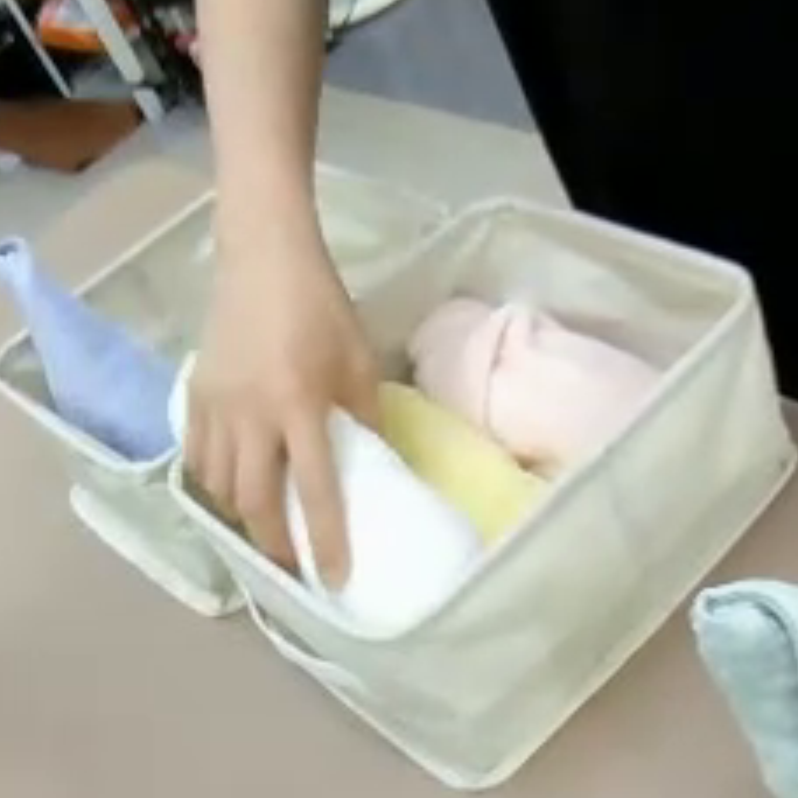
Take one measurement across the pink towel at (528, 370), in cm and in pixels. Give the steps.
Actual span ≈ 7.7 cm
Edge pixels: (486, 433), (558, 326)
Apparent span = √((558 − 486)² + (433 − 326)²) = 129 px
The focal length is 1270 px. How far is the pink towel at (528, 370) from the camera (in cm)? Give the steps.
Distance = focal length × actual span ÷ apparent span = 1270 × 7.7 ÷ 129 = 75.8 cm
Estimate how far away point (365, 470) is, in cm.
63.4
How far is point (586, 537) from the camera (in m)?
0.60
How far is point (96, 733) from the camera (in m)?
0.79
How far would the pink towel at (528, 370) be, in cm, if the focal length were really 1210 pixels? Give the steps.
Distance = focal length × actual span ÷ apparent span = 1210 × 7.7 ÷ 129 = 72.2 cm
